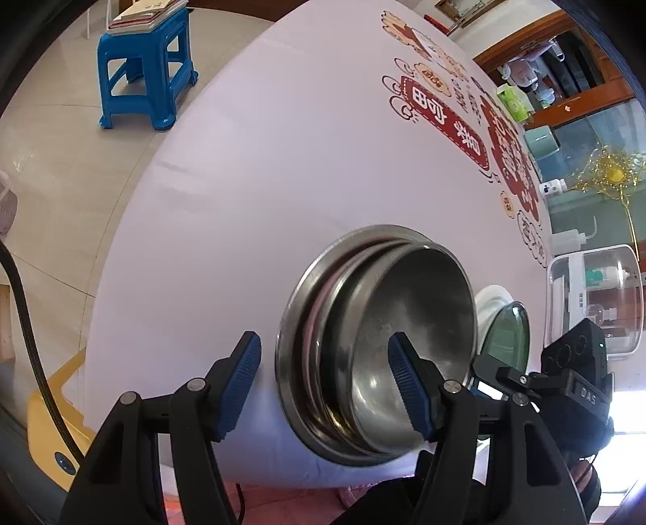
| camera range to the spot at <210, 179> | 14.8 cm. |
| the spot at <405, 318> to the spot at <502, 105> dist | 91.2 cm. |
| the spot at <502, 247> depth (from camera) | 30.4 cm. |
| est. distance the spot at <269, 227> to the spot at <502, 247> | 34.0 cm. |
| the spot at <269, 227> camera distance | 16.2 cm. |
| relative depth the spot at <502, 105> wrt the spot at <154, 353> | 40.6 cm. |
| the spot at <360, 231> camera depth | 12.7 cm. |
